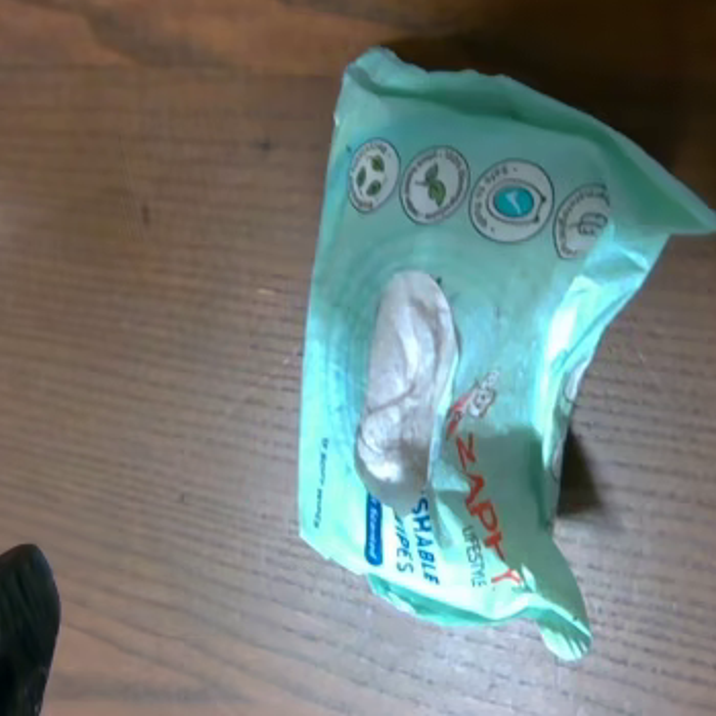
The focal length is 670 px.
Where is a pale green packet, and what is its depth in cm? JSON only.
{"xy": [541, 215], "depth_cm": 11.0}
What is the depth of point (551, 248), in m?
0.112
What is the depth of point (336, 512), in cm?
14.1
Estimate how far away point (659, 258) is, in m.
0.139
